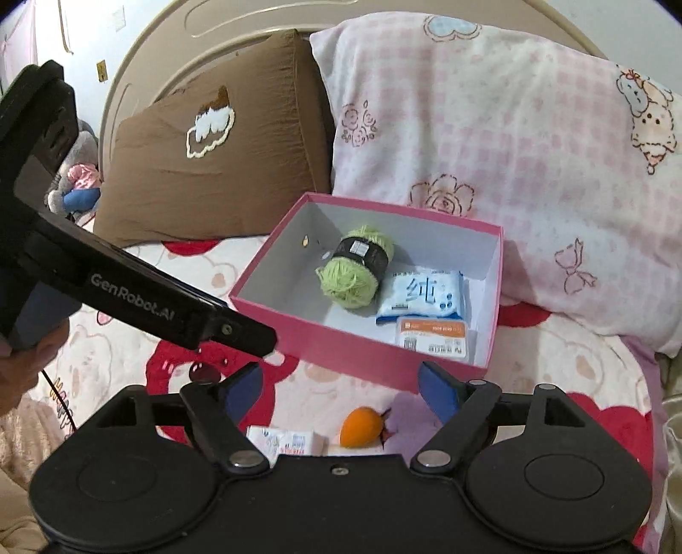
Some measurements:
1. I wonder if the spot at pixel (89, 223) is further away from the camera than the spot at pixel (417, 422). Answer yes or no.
Yes
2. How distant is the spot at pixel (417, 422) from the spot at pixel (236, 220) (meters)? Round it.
The 3D distance between the spot at pixel (236, 220) and the spot at pixel (417, 422) comes to 0.45 m.
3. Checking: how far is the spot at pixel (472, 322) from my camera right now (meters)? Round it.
The distance between the lens and the spot at pixel (472, 322) is 0.40 m.
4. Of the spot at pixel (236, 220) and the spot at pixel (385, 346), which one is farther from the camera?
Of the pair the spot at pixel (385, 346) and the spot at pixel (236, 220), the one farther out is the spot at pixel (236, 220).
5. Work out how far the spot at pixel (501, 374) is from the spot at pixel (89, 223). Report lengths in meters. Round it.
The spot at pixel (501, 374) and the spot at pixel (89, 223) are 1.07 m apart.
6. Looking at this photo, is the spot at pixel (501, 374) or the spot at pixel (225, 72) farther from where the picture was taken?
Depth comparison of the spot at pixel (501, 374) and the spot at pixel (225, 72): the farther is the spot at pixel (225, 72).
